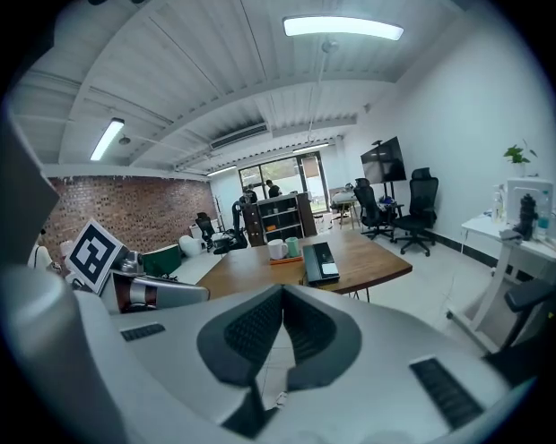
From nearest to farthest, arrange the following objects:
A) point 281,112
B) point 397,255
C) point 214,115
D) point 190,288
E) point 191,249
point 190,288
point 397,255
point 214,115
point 281,112
point 191,249

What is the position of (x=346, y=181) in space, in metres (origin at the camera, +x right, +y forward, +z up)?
(2.335, 4.200, 1.393)

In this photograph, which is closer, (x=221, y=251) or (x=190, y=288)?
(x=190, y=288)

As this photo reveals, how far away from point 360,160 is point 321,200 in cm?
183.0

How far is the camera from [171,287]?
0.133 metres

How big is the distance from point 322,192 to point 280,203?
8.498 feet

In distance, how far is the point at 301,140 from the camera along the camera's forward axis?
3.957m

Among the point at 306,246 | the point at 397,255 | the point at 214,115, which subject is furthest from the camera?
the point at 214,115

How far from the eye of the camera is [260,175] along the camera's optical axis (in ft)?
15.020

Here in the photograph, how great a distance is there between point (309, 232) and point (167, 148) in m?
3.635

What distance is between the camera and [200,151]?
301.8cm

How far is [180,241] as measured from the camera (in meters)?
3.208

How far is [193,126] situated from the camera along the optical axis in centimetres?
205.9

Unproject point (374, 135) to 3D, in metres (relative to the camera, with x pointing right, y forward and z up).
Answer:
(2.052, 2.216, 1.853)

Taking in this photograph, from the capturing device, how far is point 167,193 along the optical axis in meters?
3.158

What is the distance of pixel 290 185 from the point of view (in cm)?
455.6

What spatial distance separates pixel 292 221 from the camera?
2.788 metres

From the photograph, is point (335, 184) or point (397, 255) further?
point (335, 184)

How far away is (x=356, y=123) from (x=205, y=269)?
15.939 ft

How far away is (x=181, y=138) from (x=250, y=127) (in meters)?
1.498

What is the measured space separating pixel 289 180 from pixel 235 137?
242.1cm

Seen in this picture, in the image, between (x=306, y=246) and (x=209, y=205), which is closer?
(x=306, y=246)

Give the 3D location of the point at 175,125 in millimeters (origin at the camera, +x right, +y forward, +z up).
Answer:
(-1735, 1668, 1611)
